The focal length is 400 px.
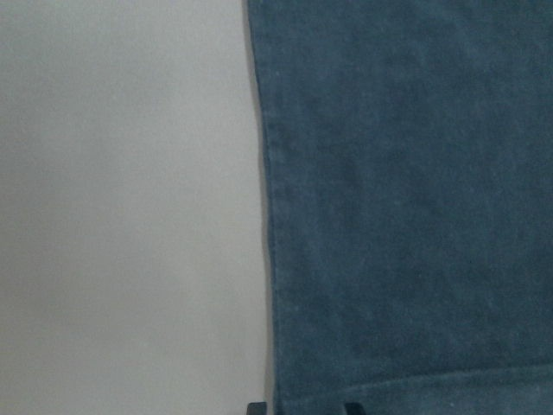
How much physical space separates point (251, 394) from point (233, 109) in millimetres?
118

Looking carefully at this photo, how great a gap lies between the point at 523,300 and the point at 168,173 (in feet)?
0.511

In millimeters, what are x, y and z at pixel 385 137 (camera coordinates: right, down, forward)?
(45, -30, 167)

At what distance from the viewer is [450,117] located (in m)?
0.168

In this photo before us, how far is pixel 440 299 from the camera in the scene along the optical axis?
165 millimetres

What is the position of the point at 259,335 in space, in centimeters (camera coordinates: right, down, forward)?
(-0.7, 5.1, 16.5)

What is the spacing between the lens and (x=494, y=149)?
0.167m

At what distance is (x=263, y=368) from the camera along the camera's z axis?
16.5cm

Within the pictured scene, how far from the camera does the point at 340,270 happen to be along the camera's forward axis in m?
0.165

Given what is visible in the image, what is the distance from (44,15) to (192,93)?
0.227 feet

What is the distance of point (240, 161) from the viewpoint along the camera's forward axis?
0.166 m

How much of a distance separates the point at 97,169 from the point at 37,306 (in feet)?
0.201

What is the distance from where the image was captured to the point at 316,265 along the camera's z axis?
16.5cm

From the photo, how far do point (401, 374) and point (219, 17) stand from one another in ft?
0.541

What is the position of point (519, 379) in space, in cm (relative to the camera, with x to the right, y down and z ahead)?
(10.0, 7.0, 16.5)

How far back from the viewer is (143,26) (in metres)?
0.166

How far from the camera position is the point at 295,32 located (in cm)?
16.6

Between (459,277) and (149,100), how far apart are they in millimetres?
147
